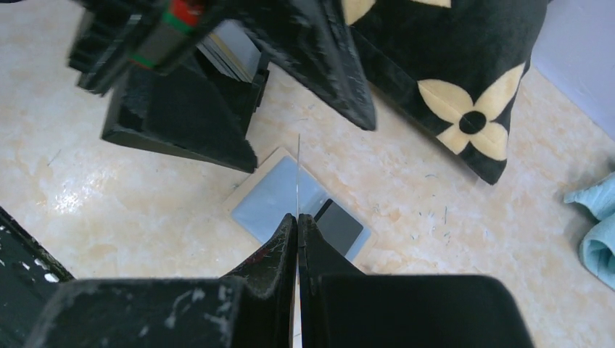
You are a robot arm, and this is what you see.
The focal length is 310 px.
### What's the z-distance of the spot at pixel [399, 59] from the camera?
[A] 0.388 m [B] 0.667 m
A

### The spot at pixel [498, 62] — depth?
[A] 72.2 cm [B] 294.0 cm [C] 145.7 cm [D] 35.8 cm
D

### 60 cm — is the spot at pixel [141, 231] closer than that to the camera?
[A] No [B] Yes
B

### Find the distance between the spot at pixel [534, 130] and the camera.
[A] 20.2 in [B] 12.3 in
A

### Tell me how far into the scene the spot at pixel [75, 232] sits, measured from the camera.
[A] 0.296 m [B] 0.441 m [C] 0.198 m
A

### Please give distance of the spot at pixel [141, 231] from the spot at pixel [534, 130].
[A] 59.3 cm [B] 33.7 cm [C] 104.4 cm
A

